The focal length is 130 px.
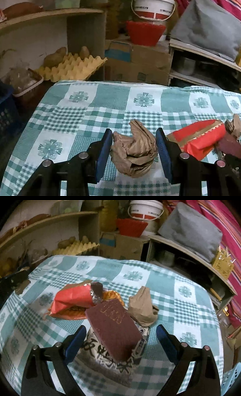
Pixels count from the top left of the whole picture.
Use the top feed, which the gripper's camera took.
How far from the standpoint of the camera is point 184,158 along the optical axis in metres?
0.064

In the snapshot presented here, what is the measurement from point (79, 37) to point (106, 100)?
0.544 m

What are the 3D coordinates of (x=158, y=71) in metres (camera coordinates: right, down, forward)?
(0.186, -0.129, 0.597)

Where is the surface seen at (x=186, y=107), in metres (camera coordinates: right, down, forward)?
(0.162, 0.024, 0.282)

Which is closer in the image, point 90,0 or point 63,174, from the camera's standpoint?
point 63,174

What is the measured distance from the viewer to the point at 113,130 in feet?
0.743

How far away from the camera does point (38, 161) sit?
0.159 meters

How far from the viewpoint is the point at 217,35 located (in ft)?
1.740

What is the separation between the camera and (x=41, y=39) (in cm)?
50.5

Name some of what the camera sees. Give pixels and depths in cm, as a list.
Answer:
- crumpled brown paper bag (135, 154): 9.5 cm

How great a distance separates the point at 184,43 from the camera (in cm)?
71.8

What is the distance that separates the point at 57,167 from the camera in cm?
6.7

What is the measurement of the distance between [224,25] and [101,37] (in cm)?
73.8

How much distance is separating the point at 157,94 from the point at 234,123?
203 mm

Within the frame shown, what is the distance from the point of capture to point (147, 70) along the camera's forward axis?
0.621m

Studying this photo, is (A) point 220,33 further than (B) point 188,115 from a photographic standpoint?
Yes

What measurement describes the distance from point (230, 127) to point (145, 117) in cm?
18.9

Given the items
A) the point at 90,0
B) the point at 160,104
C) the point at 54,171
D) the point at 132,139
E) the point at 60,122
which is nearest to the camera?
the point at 54,171
